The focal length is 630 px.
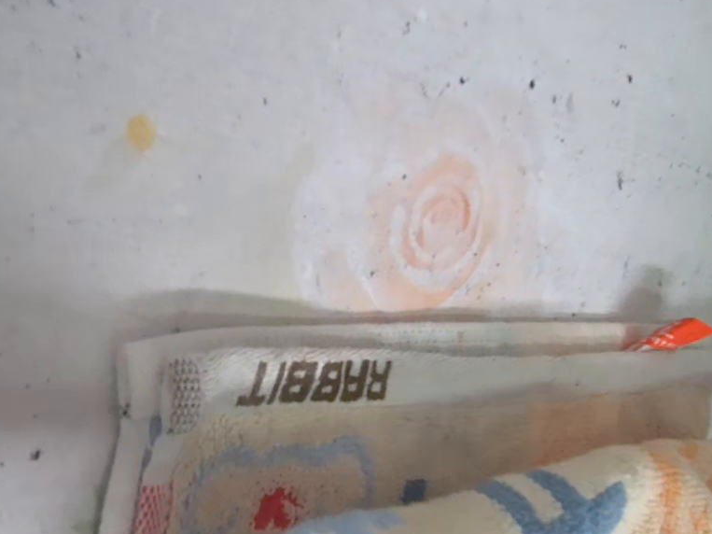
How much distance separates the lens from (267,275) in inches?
5.50

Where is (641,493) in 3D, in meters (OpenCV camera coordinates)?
(0.072, 0.056, 0.171)

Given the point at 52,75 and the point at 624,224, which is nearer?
the point at 52,75

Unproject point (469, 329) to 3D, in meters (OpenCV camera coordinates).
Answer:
(0.031, 0.017, 0.186)

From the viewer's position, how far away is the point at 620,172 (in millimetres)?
229

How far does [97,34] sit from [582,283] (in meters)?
0.170

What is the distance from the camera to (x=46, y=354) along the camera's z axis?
0.109 meters

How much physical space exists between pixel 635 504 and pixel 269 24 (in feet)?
0.463

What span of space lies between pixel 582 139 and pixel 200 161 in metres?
0.133

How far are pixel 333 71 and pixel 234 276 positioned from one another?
0.160ft

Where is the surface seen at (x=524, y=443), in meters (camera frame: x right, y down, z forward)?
(0.051, 0.053, 0.203)

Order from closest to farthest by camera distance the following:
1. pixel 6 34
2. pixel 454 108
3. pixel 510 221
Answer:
pixel 6 34, pixel 454 108, pixel 510 221

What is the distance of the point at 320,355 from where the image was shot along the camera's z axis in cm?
14.2

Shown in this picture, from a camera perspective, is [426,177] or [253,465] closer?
[253,465]

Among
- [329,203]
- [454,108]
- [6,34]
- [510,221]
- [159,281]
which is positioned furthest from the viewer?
[510,221]

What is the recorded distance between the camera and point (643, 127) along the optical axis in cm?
23.5

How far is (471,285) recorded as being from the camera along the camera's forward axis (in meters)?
0.187

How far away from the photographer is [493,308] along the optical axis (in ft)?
0.638

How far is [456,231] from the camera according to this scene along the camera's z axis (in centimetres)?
17.9

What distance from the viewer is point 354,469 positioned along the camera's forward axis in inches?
6.04

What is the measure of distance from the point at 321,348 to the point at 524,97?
9.5cm

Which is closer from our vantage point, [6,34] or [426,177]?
[6,34]
